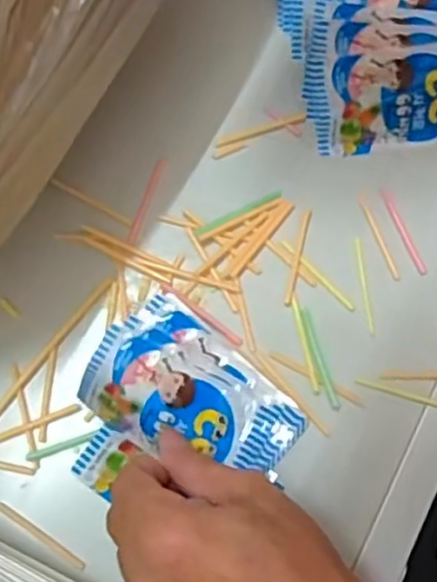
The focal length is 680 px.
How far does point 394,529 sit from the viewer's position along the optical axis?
1.261ft

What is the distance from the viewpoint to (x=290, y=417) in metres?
0.387

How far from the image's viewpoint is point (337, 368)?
1.333ft

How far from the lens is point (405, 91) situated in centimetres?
42.8

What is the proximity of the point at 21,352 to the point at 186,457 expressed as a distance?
12.1cm

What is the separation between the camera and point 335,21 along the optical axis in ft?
1.385

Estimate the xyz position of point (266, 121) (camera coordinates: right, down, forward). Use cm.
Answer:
(3.1, -11.1, 44.2)

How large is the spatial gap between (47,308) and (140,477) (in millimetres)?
131

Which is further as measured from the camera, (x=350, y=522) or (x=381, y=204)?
(x=381, y=204)

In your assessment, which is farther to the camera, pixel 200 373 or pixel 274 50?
pixel 274 50

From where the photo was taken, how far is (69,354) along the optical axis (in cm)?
40.0

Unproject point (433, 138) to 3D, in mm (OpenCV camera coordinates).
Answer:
(138, -98, 440)

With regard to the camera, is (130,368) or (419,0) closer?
(130,368)

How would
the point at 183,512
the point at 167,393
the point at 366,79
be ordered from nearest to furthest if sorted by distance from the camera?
the point at 183,512 → the point at 167,393 → the point at 366,79

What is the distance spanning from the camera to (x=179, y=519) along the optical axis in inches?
11.79

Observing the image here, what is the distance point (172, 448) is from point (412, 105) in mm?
256

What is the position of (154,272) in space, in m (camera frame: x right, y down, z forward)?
(-0.040, -0.012, 0.413)

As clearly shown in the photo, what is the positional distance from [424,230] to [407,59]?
0.108 metres

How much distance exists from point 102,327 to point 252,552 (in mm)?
165

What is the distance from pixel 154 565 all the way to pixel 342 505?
137 mm

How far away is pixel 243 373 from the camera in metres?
0.393

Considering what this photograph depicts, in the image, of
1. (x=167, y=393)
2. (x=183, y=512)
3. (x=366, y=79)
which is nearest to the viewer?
(x=183, y=512)

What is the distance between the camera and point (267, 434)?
0.389m
